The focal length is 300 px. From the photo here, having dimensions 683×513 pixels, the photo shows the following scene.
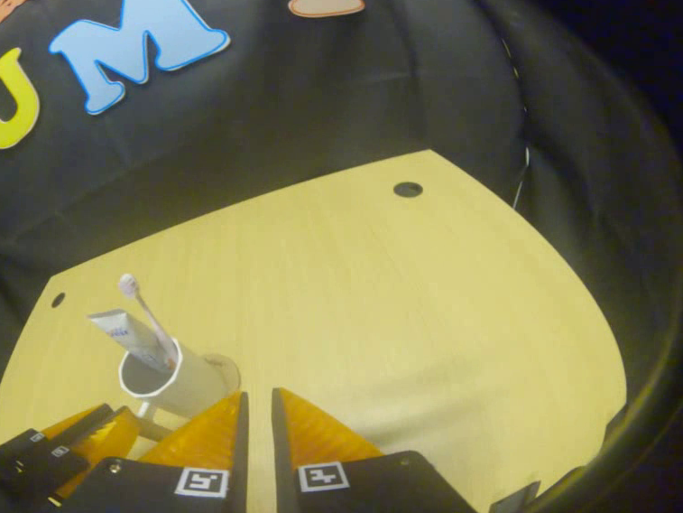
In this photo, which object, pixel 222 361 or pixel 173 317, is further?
pixel 173 317

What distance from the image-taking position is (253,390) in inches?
11.50

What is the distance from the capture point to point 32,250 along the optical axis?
17.85 inches

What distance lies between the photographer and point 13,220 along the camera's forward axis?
1.239 ft

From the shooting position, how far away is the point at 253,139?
1.670 feet

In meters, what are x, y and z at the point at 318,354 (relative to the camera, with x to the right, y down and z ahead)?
(-0.022, 0.130, 0.325)

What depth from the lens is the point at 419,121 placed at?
57.4 cm

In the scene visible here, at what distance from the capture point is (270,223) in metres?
0.568

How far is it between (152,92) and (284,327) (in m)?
0.528

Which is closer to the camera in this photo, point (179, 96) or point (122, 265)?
point (179, 96)

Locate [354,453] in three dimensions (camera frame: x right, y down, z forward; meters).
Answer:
(0.011, 0.078, 0.081)

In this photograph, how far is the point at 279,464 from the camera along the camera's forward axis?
0.073 m

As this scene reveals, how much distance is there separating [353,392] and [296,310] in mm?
153

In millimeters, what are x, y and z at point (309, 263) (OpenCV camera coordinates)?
(-51, 12, 456)

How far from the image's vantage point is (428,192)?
55.9cm

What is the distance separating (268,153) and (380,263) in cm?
33.4

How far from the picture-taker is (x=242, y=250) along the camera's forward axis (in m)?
0.515

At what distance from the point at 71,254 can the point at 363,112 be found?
0.827m

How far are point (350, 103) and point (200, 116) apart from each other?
0.295 meters

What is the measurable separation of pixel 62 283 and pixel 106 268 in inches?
8.68

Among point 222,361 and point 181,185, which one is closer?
point 222,361
